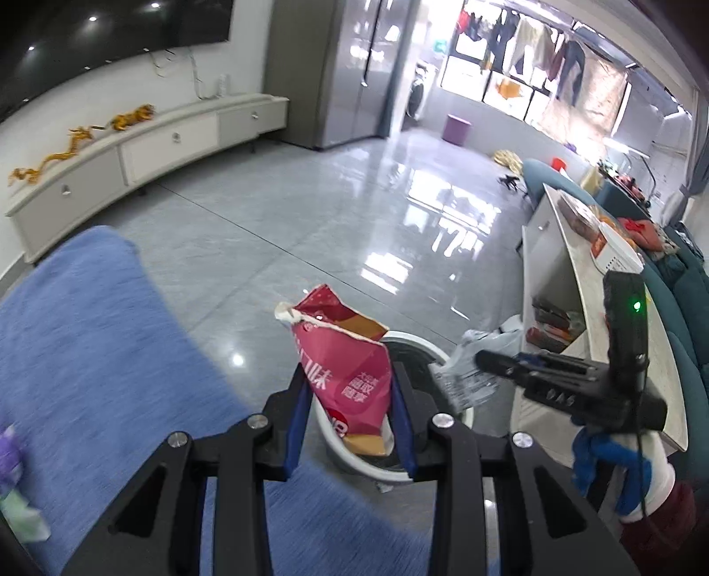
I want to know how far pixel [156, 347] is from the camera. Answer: 15.7 cm
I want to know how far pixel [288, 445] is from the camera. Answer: 7.4 cm
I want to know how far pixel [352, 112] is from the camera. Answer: 167.5 cm
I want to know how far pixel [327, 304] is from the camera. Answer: 12.8 cm
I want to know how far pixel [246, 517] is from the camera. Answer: 4.4 cm
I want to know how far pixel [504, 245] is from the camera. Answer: 133.1 cm
